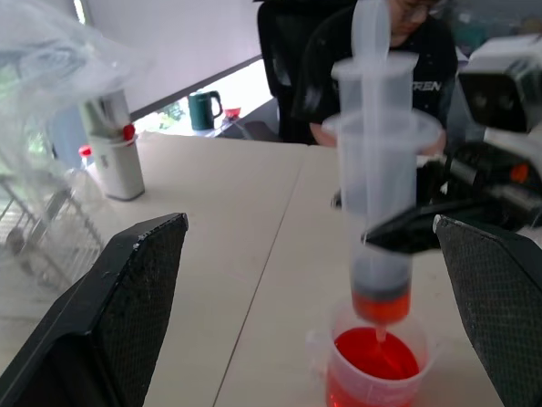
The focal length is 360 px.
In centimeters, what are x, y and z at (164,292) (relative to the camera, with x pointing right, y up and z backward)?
(-2.5, -2.0, -8.3)

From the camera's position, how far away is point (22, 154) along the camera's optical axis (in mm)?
293

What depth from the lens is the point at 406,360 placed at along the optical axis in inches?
10.42

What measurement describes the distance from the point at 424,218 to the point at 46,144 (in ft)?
1.000

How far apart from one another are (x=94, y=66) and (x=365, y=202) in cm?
23.9

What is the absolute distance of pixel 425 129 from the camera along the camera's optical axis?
0.168 metres

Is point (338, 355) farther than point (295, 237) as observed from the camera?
No

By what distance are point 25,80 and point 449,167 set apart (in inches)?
12.06

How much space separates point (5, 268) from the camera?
0.879ft

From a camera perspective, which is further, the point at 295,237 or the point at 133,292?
the point at 295,237

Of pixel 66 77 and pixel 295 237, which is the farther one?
pixel 295 237

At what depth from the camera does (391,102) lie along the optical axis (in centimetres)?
16.4

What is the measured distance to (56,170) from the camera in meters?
0.311

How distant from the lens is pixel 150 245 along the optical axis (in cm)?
7.7

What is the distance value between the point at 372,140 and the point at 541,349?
12.1cm

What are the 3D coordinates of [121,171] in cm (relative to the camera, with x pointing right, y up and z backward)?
(-22.1, 4.8, -53.3)

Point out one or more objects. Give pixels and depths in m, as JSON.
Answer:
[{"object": "person", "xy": [413, 16], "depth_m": 0.844}, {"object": "plunger seal", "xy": [381, 290], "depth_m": 0.211}]

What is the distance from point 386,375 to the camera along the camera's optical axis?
264mm
